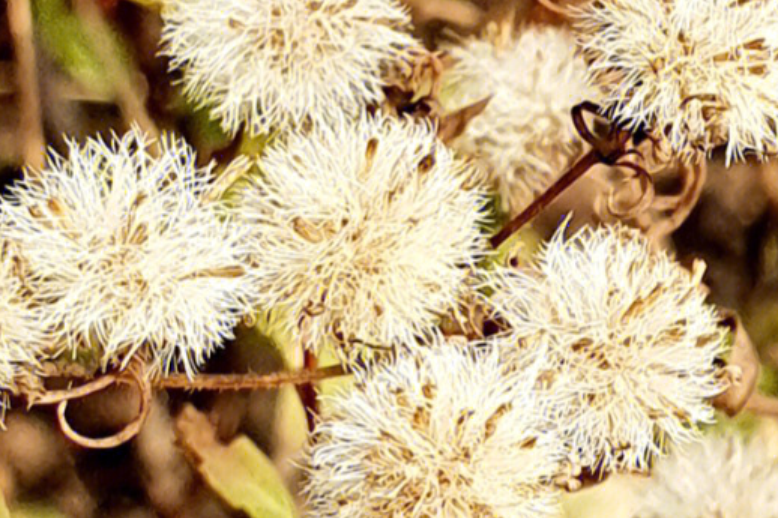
viewer distance to the dried flower at column 613, row 344: 15.5 cm
lens-to-spot at column 645, row 314 distance: 15.5 cm
d(the spot at column 578, row 317, the spot at column 645, row 314): 0.4 cm
the spot at column 578, row 317 depth value: 15.5 cm
lens-to-spot at column 612, row 23 distance: 15.5 cm
3D distance between the dried flower at column 613, row 344 and the spot at column 612, row 23: 1.8 cm
